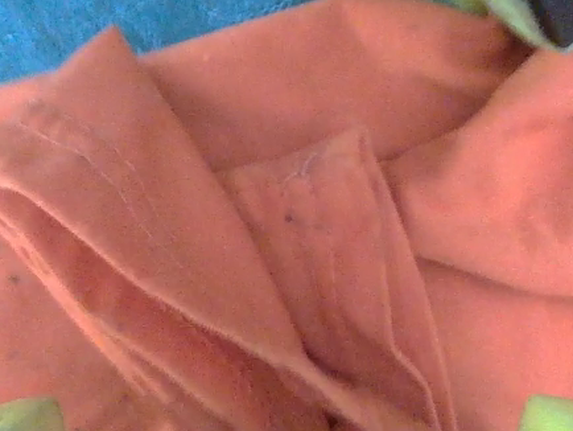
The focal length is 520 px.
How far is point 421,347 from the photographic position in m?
0.112

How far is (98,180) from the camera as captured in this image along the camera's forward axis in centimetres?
9.1

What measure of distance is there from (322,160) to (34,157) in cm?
5.9

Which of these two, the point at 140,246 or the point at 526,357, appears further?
the point at 526,357

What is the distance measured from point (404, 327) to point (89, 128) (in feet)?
0.252

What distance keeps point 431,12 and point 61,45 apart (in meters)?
0.094

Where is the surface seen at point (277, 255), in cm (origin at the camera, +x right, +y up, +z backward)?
(-0.2, -0.9, -11.7)

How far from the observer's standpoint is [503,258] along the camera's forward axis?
125mm

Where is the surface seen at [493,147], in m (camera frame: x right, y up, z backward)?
(0.050, 0.017, -0.126)

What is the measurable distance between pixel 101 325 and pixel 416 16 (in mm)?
105

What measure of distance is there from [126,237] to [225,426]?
4.0 centimetres

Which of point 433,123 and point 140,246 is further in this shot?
point 433,123

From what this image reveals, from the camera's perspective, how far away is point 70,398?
112mm

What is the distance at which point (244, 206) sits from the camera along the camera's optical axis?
0.119 metres

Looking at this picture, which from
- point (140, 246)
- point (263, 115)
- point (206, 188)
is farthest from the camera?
point (263, 115)

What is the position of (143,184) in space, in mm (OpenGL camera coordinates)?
(-27, 6, -97)

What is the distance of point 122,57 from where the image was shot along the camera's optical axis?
0.376 feet

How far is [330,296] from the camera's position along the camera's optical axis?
4.50 inches

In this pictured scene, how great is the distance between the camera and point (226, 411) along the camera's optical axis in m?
0.093

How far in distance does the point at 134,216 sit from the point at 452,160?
0.076m

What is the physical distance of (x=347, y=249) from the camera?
0.375ft

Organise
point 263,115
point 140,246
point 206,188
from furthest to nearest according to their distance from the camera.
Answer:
point 263,115 > point 206,188 > point 140,246

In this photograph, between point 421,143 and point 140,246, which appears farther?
point 421,143
